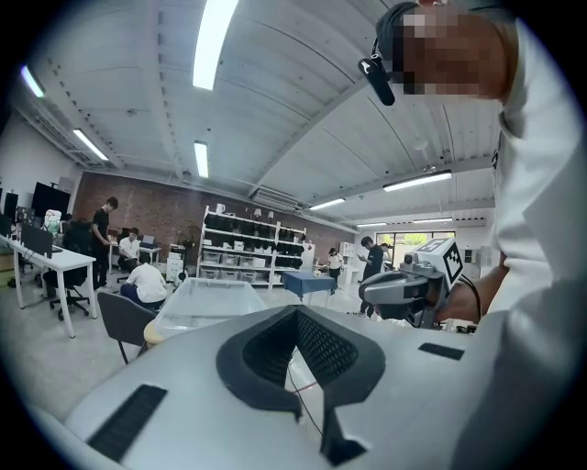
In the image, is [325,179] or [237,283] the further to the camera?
[325,179]

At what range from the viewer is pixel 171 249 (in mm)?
2861

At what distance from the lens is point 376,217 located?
451.2 cm

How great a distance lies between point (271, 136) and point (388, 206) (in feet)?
12.835

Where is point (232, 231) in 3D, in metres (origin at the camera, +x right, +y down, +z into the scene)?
(-1.593, -0.108, 3.480)

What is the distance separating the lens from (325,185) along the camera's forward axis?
3.374 meters

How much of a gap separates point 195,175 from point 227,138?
2137 mm

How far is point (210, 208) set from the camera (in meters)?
3.744

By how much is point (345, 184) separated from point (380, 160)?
1113 millimetres

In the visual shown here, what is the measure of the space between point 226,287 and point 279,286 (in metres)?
3.506

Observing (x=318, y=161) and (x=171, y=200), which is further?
(x=171, y=200)

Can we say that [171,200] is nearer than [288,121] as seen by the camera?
No

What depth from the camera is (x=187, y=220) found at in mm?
3391

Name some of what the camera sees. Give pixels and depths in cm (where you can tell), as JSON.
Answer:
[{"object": "chair", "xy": [124, 321]}, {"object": "container", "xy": [206, 298], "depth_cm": 83.3}]

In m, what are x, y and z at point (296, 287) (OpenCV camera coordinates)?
(0.060, 0.857, 2.206)

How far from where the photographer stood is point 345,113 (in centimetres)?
132.4

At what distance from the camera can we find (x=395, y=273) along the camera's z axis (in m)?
0.222

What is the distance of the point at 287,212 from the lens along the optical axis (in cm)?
485.5
